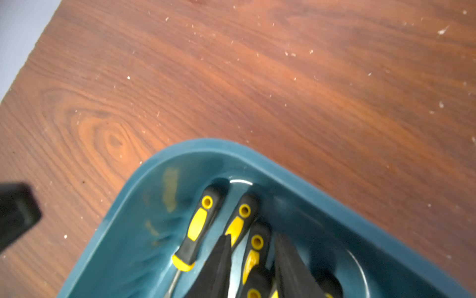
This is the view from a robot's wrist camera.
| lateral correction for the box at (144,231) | left |
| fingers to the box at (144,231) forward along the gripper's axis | 0.5 inches |
